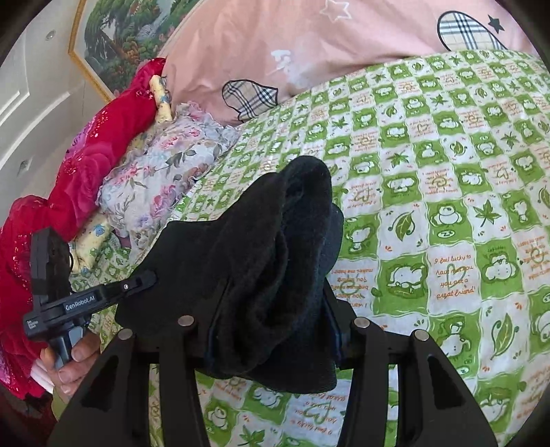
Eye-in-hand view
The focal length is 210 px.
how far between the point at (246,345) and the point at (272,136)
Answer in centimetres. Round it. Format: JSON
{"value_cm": 36}
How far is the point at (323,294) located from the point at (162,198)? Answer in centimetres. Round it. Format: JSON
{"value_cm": 48}
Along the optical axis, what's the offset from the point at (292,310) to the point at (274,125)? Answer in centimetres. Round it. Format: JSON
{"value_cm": 30}
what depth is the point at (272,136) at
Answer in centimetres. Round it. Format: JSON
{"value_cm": 37}
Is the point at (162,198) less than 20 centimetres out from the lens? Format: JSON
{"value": false}
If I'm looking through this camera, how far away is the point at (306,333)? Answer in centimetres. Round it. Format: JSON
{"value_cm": 8}
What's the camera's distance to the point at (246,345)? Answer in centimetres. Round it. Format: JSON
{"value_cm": 8}
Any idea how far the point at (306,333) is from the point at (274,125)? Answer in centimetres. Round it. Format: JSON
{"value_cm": 39}
